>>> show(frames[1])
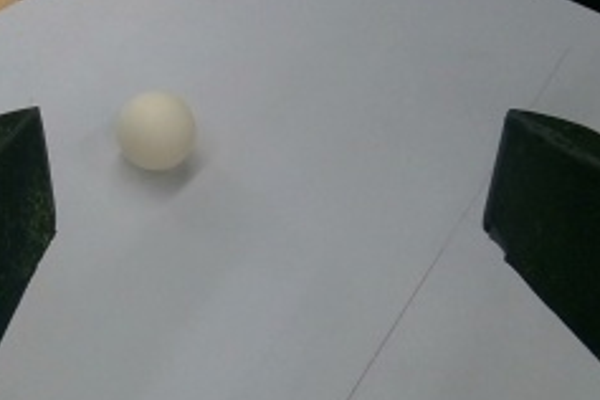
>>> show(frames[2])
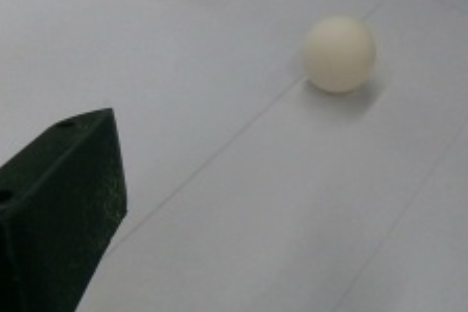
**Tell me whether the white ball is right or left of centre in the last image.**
right

